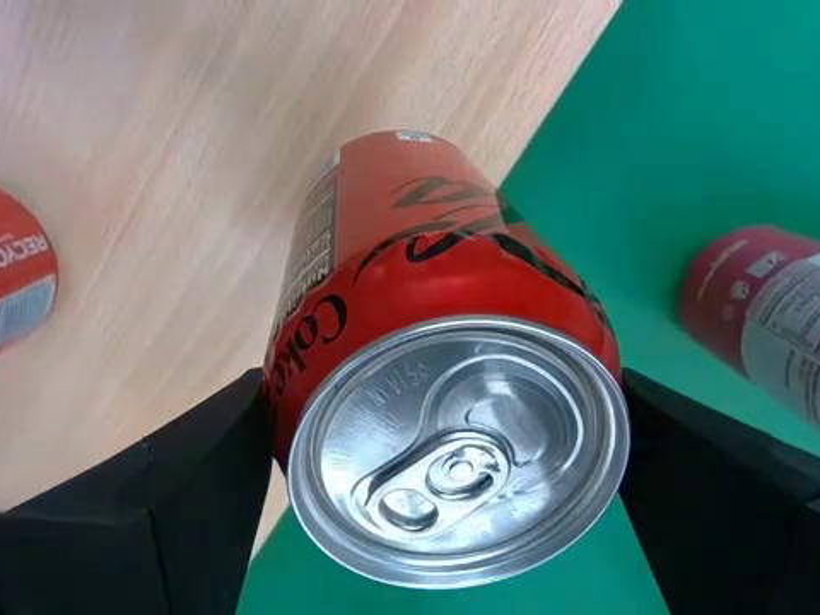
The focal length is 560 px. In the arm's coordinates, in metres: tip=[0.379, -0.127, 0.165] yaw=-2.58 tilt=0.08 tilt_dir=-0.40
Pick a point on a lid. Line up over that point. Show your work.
Lid: at (460, 450)
Where the gripper would land: (451, 401)
Gap right in the picture ≈ 0.001 m
Gap up in the picture ≈ 0.001 m
Picture right, in the arm's axes = (cos(yaw), sin(yaw)) = (cos(-2.58), sin(-2.58)) = (-0.846, -0.533)
Picture up, in the arm's axes = (-sin(yaw), cos(yaw)) = (0.533, -0.846)
Move = gap right * picture right + gap up * picture up = 0.001 * (-0.846, -0.533) + 0.001 * (0.533, -0.846) = (0.000, -0.001) m
Target = tip + move = (0.379, -0.127) + (0.000, -0.001) = (0.379, -0.128) m
Distance to move = sqrt(0.000^2 + (-0.001)^2) = 0.001 m
Lined up before moving (within 0.02 m)? 0.001 < 0.02, so yes
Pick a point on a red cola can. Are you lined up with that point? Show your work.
Red cola can: at (445, 393)
Where the gripper would land: (451, 401)
Gap right in the picture ≈ -0.003 m
Gap up in the picture ≈ 0.011 m
Picture right, in the arm's axes = (cos(yaw), sin(yaw)) = (cos(-2.58), sin(-2.58)) = (-0.846, -0.533)
Picture up, in the arm's axes = (-sin(yaw), cos(yaw)) = (0.533, -0.846)
Move = gap right * picture right + gap up * picture up = -0.003 * (-0.846, -0.533) + 0.011 * (0.533, -0.846) = (0.008, -0.008) m
Target = tip + move = (0.379, -0.127) + (0.008, -0.008) = (0.387, -0.135) m
Distance to move = sqrt(0.008^2 + (-0.008)^2) = 0.011 m
Lined up (within 0.02 m)? 0.011 < 0.02, so yes
